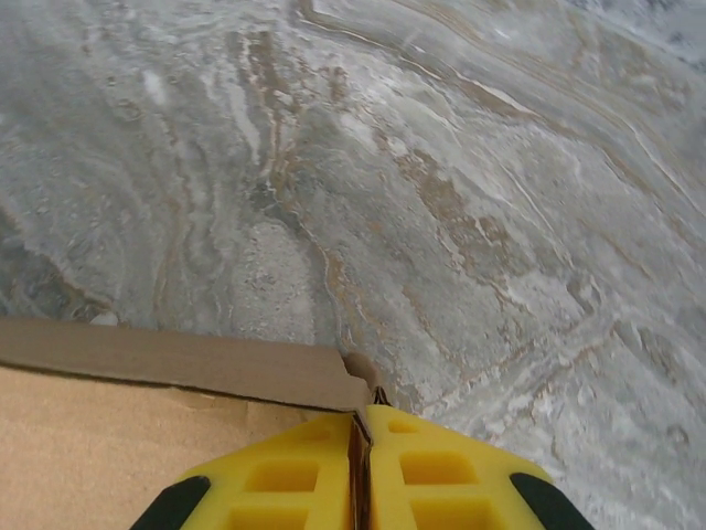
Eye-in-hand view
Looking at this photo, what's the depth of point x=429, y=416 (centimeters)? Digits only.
27.2
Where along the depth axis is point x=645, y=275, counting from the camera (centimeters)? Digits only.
30.1
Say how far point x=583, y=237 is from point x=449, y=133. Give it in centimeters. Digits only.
12.3
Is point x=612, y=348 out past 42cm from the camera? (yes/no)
No.
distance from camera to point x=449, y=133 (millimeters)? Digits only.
322
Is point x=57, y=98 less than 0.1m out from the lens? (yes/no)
No.
